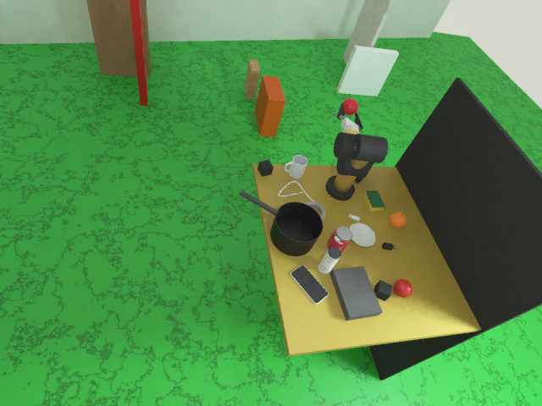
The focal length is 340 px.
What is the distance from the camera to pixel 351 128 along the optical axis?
4.952 ft

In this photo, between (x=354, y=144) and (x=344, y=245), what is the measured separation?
422 mm

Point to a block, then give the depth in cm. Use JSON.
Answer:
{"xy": [383, 290], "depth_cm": 134.2}

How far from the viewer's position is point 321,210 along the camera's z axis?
5.158 ft

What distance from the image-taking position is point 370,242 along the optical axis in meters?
1.525

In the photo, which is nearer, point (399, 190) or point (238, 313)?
point (399, 190)

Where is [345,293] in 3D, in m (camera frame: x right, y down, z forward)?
(0.288, 0.346, 1.314)

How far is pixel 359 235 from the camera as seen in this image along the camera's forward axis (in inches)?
61.00

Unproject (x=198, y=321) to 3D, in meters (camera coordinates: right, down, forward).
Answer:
(-0.438, 0.720, 2.072)

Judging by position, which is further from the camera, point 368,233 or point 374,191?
point 374,191

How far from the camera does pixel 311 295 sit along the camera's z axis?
131.1cm

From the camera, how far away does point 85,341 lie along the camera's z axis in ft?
6.173

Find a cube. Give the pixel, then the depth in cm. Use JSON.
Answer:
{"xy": [265, 167], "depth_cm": 162.3}

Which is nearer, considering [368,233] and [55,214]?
[368,233]

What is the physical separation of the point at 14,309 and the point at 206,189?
4.601 ft

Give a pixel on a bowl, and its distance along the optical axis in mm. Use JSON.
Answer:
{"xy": [362, 234], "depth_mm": 1557}

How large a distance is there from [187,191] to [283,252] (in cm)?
146.5

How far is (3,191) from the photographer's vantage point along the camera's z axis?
7.667 ft

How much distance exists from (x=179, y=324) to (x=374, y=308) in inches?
48.82

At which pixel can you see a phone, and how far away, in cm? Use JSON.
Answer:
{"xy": [309, 284], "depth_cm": 133.9}

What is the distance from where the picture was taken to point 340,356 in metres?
2.120
